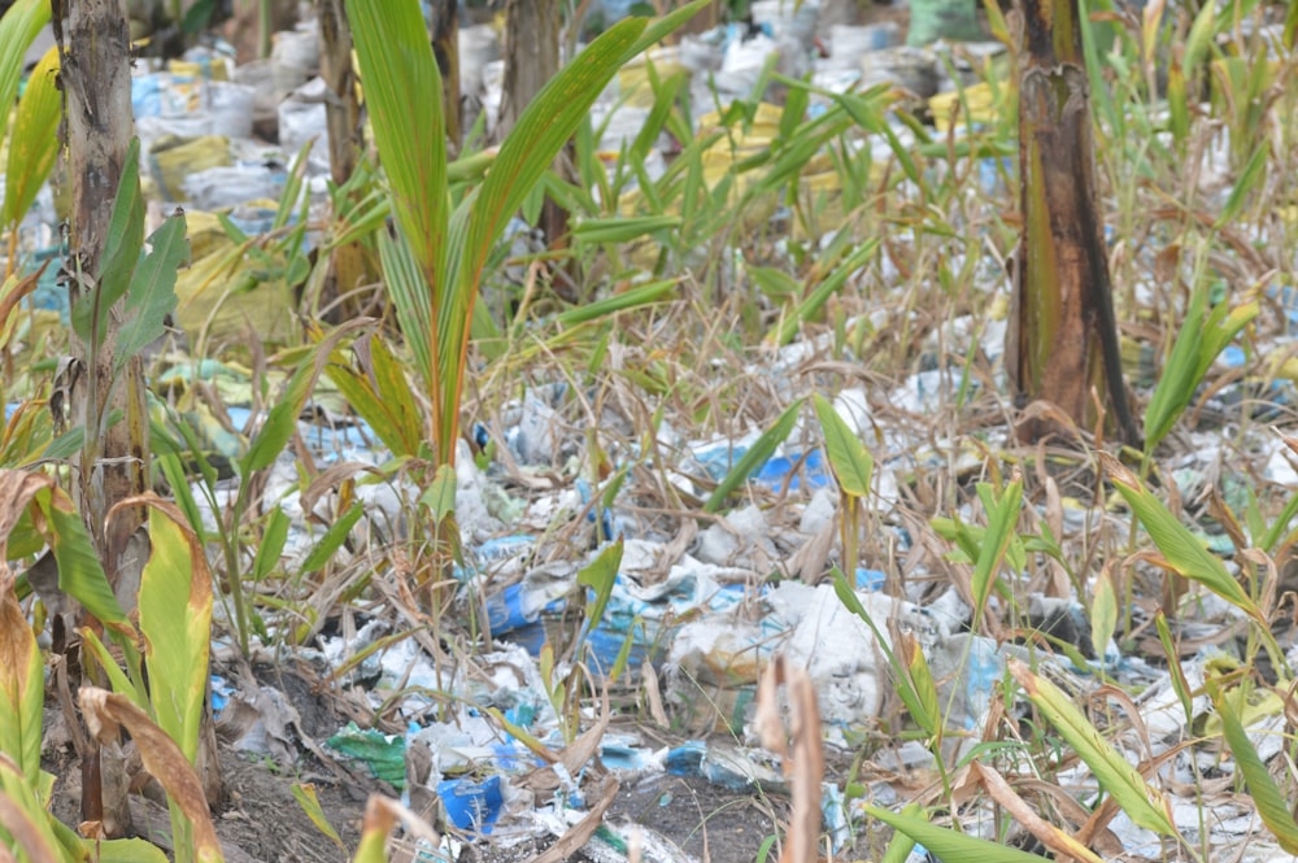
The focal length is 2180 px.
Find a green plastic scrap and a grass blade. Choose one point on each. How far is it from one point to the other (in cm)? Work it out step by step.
Green plastic scrap: pixel (373, 752), depth ≈ 281.1 cm
Grass blade: pixel (1097, 753), depth ≈ 225.1 cm
Gap across the image ≈ 82.2 cm
Depth gap = 281.1 − 225.1 = 56.0 cm
Total distance = √(gap across the image² + depth gap²) = √(82.2² + 56.0²) = 99.5 cm
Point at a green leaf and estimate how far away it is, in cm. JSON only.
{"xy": [175, 626], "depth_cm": 219.3}
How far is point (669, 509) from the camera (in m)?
3.533
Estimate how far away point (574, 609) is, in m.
3.216
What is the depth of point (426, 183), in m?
3.014
